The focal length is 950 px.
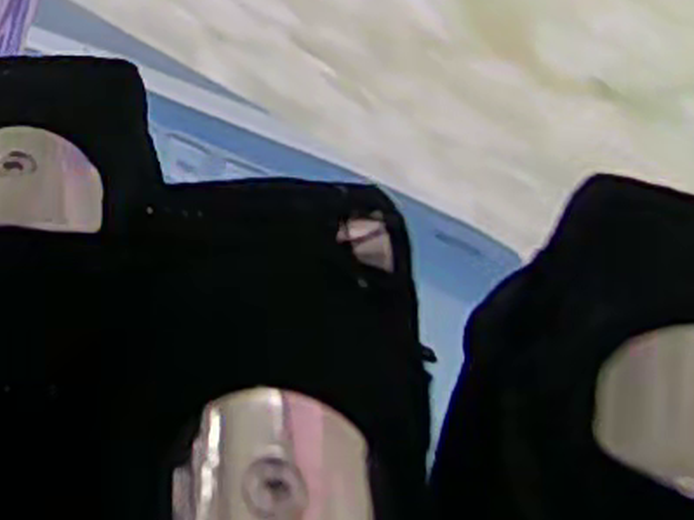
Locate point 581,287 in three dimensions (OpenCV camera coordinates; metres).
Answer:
(0.015, 0.001, 0.076)

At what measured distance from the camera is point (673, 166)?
357 mm

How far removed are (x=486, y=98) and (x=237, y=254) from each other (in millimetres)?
308

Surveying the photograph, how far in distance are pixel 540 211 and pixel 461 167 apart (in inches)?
1.35

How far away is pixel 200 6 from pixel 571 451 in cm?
36.5

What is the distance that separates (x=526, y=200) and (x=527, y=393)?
14.50 inches

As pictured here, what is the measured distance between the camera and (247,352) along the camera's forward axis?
66 millimetres

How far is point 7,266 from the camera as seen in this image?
0.07 m

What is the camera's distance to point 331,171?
524mm

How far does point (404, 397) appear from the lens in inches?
2.75

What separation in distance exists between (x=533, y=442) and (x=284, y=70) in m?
0.37

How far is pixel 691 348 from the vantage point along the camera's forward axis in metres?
0.07

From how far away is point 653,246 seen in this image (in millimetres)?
77

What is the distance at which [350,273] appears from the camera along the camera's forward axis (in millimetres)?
75

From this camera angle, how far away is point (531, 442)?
0.07 metres

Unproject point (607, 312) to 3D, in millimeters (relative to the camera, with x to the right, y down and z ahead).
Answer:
(16, 3, 74)

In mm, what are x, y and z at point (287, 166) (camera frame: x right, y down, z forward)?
(-32, -50, 524)
